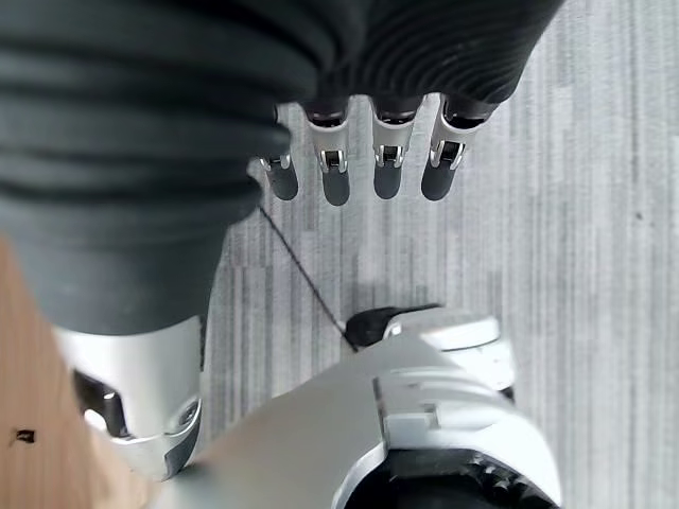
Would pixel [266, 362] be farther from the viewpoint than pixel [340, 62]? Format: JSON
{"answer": true}
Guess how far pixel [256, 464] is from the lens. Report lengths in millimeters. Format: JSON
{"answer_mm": 105}
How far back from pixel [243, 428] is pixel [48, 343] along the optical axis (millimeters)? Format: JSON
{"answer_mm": 493}
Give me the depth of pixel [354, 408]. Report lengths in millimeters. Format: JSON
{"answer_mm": 119}
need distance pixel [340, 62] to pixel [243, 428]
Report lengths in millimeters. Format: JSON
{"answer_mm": 120}
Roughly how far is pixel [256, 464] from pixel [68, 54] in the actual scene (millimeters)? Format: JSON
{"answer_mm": 109}
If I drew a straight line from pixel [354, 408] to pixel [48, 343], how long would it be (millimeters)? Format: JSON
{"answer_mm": 721}
